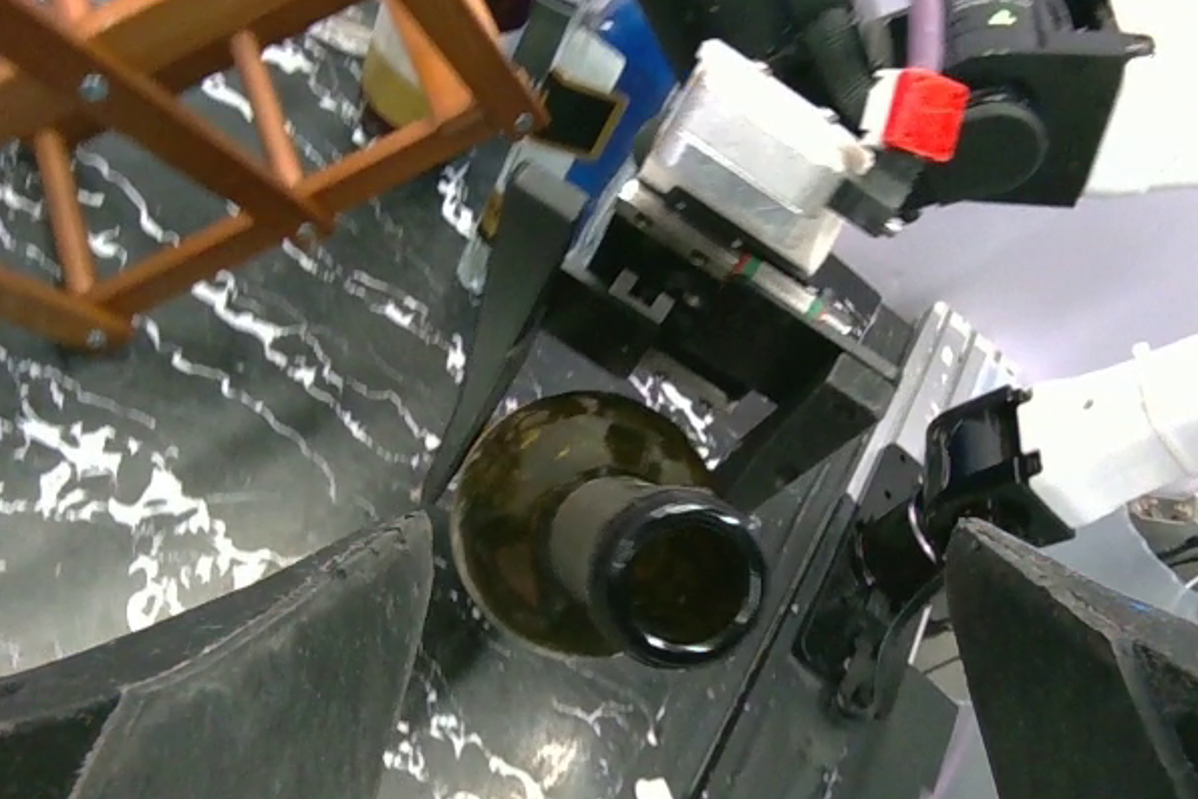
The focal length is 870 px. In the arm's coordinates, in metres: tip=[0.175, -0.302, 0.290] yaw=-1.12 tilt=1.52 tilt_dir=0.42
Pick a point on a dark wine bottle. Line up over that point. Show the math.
Dark wine bottle: at (611, 564)
Spot straight below the gripper: (685, 536)
Gap right in the picture ≈ -0.017 m
Gap up in the picture ≈ -0.014 m
Picture right, in the arm's axes = (cos(yaw), sin(yaw)) = (cos(-1.12), sin(-1.12)) = (0.436, -0.900)
Picture up, in the arm's axes = (-sin(yaw), cos(yaw)) = (0.900, 0.436)
Move = gap right × picture right + gap up × picture up = -0.017 × (0.436, -0.900) + (-0.014) × (0.900, 0.436) = (-0.020, 0.009) m
New position = tip + move = (0.175, -0.302) + (-0.020, 0.009) = (0.155, -0.293) m
Distance to move = √((-0.020)² + 0.009²) = 0.022 m
Lined up to begin with (within 0.02 m)? 0.022 ≥ 0.02, so no
